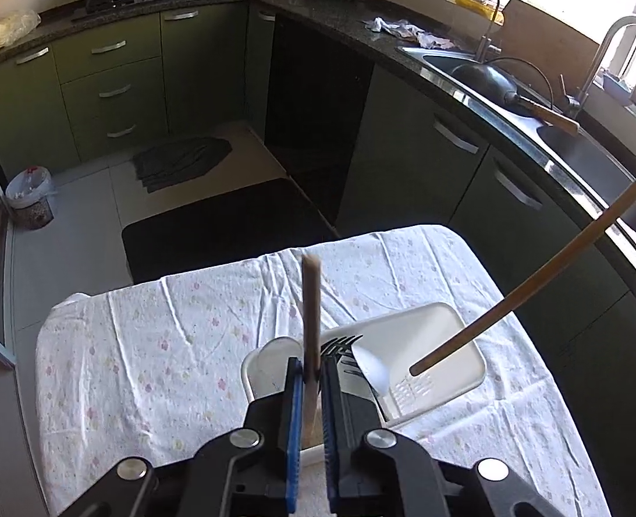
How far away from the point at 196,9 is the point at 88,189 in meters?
0.97

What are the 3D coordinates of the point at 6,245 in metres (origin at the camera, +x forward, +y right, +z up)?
(1.111, -1.339, 0.085)

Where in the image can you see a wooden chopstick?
(311,308)

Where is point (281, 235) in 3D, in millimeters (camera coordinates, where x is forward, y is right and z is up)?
(1395, -140, 90)

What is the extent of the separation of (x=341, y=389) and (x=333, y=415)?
0.44 inches

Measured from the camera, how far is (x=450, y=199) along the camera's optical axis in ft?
2.65

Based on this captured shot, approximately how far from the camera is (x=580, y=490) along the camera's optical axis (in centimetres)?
27.9

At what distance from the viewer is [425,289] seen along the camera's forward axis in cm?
44.0

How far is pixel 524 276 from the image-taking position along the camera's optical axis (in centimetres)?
67.9

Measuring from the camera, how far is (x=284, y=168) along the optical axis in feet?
5.20

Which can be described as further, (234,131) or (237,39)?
(234,131)

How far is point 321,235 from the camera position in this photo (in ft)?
4.66

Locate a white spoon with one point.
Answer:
(371, 366)

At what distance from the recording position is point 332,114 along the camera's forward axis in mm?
1111

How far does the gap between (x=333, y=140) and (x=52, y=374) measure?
42.06 inches

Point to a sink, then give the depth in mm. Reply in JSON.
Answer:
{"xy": [598, 162], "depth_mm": 751}

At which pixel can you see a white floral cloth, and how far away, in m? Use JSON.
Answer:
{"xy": [174, 366], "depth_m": 0.328}

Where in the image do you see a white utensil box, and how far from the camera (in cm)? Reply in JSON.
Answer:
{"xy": [420, 334], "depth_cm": 22.3}

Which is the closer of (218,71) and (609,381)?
(609,381)

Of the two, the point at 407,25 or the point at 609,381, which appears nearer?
the point at 609,381

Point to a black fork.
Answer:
[340, 347]

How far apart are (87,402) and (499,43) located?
54.80 inches

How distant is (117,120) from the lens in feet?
4.58
